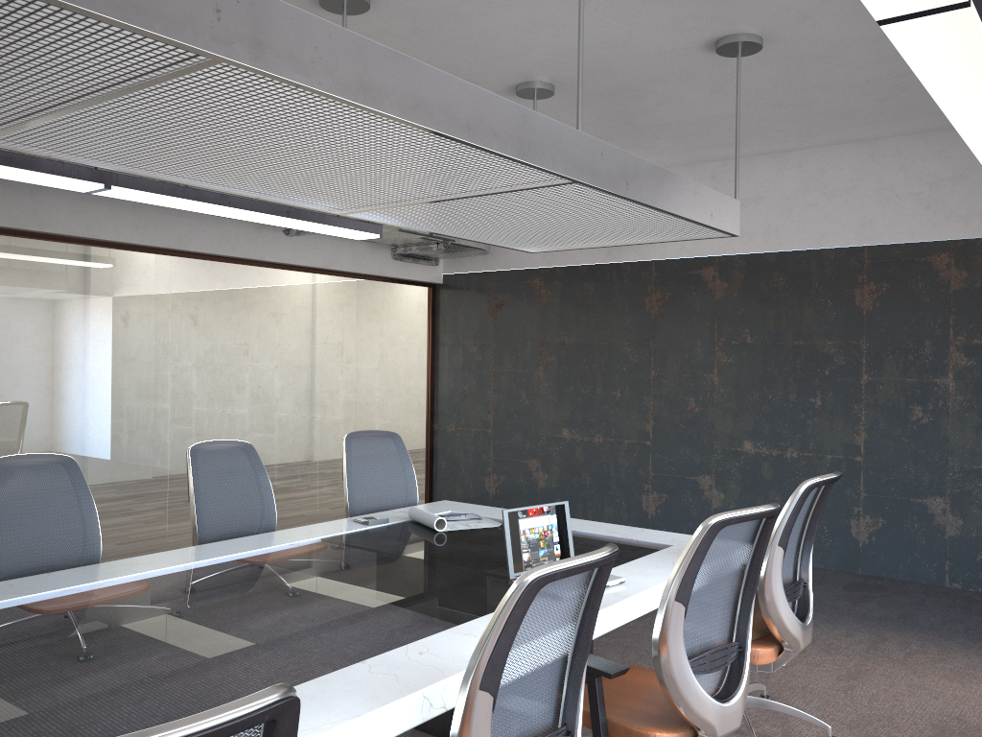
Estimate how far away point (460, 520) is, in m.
4.40
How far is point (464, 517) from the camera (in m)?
4.50
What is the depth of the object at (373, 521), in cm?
441.6
